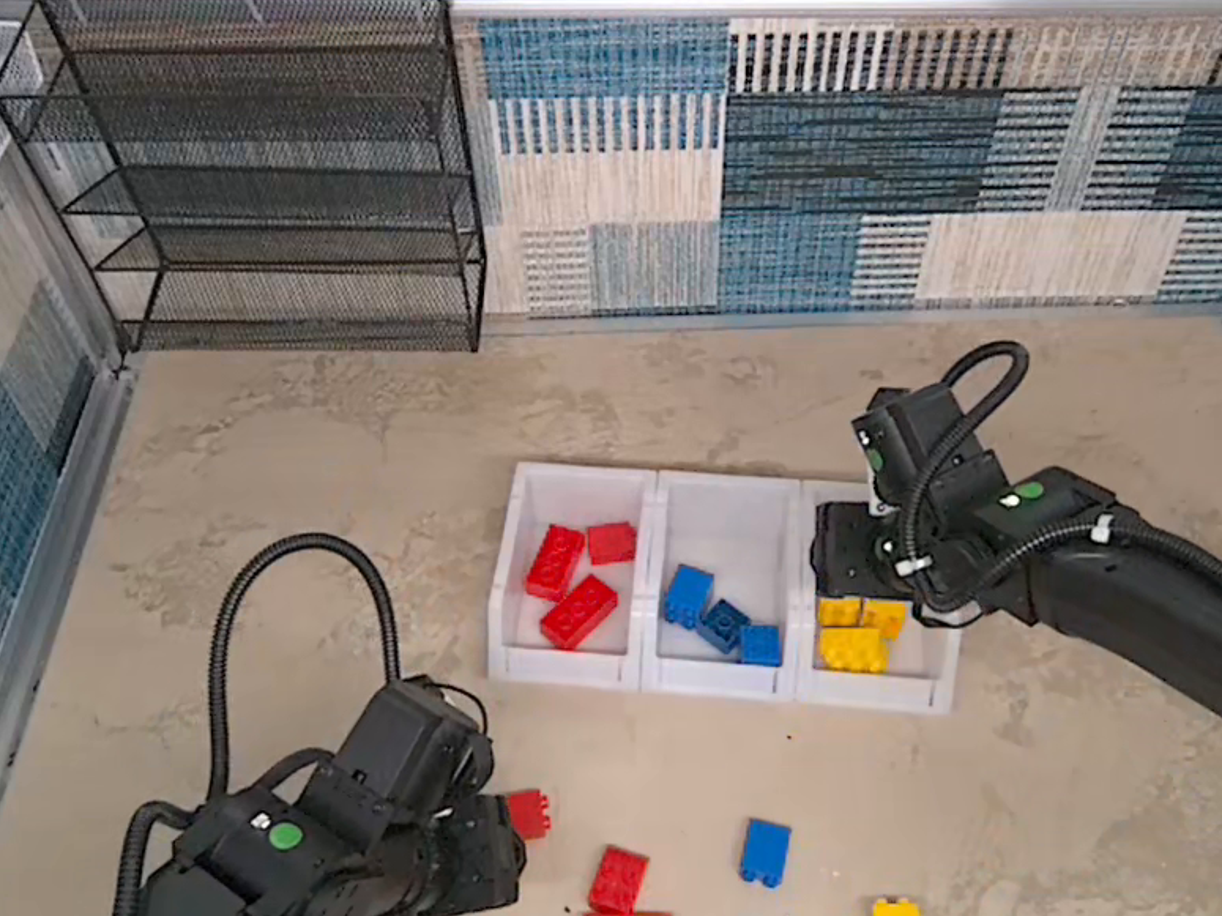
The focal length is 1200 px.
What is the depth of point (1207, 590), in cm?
56.0
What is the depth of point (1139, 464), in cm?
111.0
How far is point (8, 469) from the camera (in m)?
1.080
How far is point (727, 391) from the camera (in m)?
1.179
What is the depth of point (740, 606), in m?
1.001
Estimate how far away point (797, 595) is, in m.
0.937
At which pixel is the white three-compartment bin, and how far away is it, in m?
(604, 573), 1.020 m
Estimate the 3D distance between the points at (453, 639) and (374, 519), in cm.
14.9
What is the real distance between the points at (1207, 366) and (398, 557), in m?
0.806
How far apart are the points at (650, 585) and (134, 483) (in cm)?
51.1
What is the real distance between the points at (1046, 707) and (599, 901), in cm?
38.8
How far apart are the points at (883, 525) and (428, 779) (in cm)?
33.9
